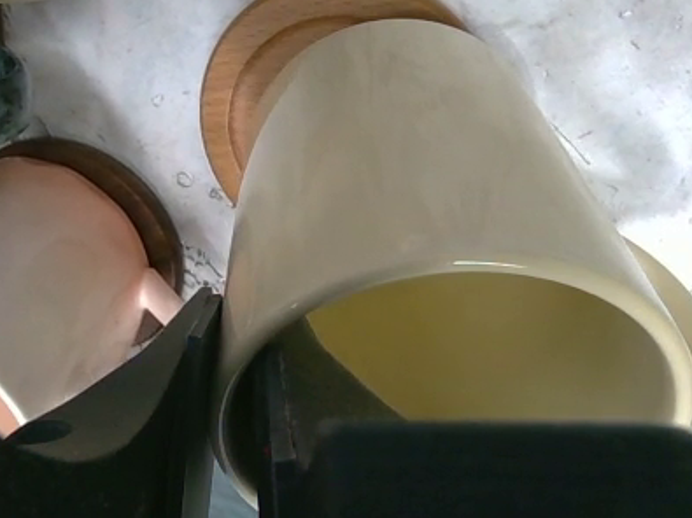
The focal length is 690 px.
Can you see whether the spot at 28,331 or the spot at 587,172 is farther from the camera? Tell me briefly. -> The spot at 587,172 is more distant.
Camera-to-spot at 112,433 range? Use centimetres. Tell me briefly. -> Close to 7.3 cm.
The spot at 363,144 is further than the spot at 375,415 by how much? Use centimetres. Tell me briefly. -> Approximately 4.4 cm.
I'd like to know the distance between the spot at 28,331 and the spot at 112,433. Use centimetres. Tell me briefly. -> About 11.2 cm apart.
